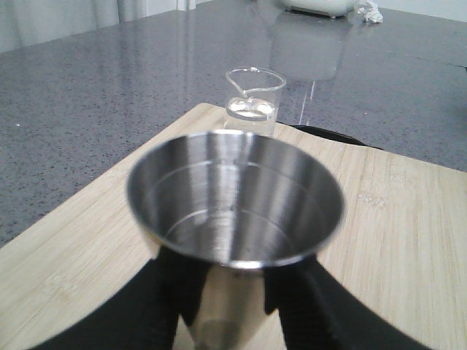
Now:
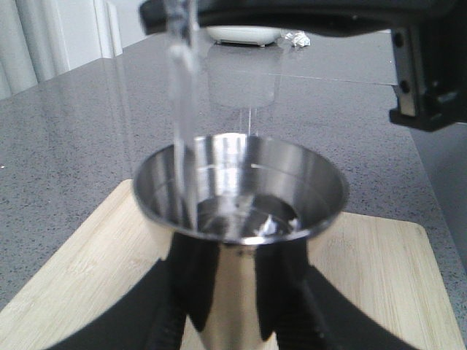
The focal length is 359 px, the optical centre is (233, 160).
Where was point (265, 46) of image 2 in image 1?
[336, 18]
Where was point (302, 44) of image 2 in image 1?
[374, 20]
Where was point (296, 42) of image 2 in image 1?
[368, 17]
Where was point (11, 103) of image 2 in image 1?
[97, 35]
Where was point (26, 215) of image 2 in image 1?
[114, 119]
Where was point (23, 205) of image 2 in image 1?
[111, 111]
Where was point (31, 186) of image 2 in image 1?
[117, 98]
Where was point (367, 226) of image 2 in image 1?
[429, 171]
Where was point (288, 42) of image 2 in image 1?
[360, 17]
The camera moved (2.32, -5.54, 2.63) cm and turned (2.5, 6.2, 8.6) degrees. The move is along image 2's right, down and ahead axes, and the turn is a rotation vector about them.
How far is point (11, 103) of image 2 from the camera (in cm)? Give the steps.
In image 1: (97, 35)
Lens distortion: small
With the camera's turn undone = (97, 35) rotated by (-2.5, -6.2, -8.6) degrees = (36, 72)
Parallax in y = 72 - 103 = -31 px
Pixels from centre = 72 - 160 = -88 px
Depth = (focal length · move down - pixels from centre · move ahead) / parallax = (359 · (-5.54) - (-88) · 2.63) / (-31) = (-1988.86 - (-231.44)) / (-31) = -1757.42 / (-31) = 56.7 cm
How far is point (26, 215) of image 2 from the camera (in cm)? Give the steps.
In image 1: (114, 119)
Lens distortion: small
With the camera's turn undone = (114, 119) rotated by (-2.5, -6.2, -8.6) degrees = (66, 155)
Parallax in y = 155 - 215 = -60 px
Pixels from centre = 155 - 160 = -5 px
Depth = (focal length · move down - pixels from centre · move ahead) / parallax = (359 · (-5.54) - (-5) · 2.63) / (-60) = (-1988.86 - (-13.15)) / (-60) = -1975.71 / (-60) = 32.9 cm
